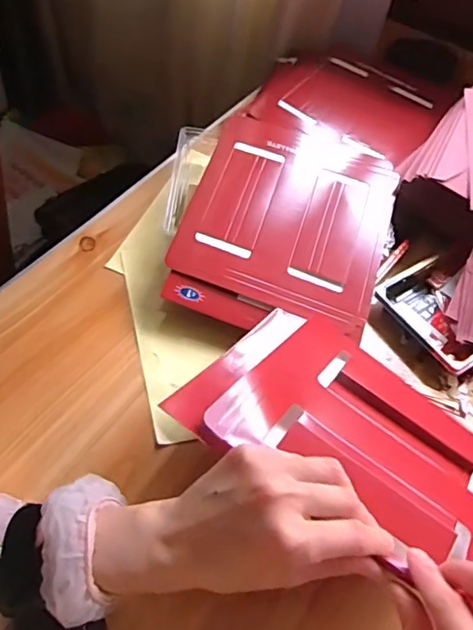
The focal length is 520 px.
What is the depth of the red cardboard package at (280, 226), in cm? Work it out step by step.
Edge pixels: (187, 203), (383, 258)
True size ≈ 22.0 cm
Apparent size = √((383 - 187)² + (258 - 203)²) = 204 px
Distance = focal length × true size / apparent size = 520 × 22.0 / 204 = 56.1 cm
